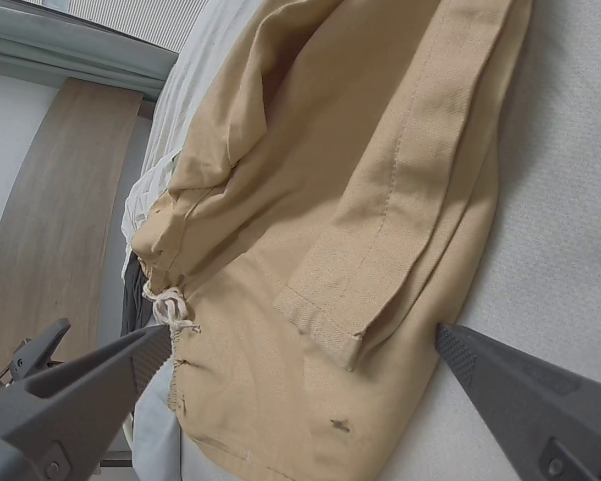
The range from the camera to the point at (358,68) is 10.6 cm.
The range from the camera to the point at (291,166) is 15.1 cm.
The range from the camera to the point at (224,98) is 13.2 cm.
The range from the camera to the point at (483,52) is 6.3 cm.
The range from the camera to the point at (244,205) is 18.4 cm.
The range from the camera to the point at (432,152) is 7.9 cm.
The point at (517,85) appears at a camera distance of 7.4 cm.
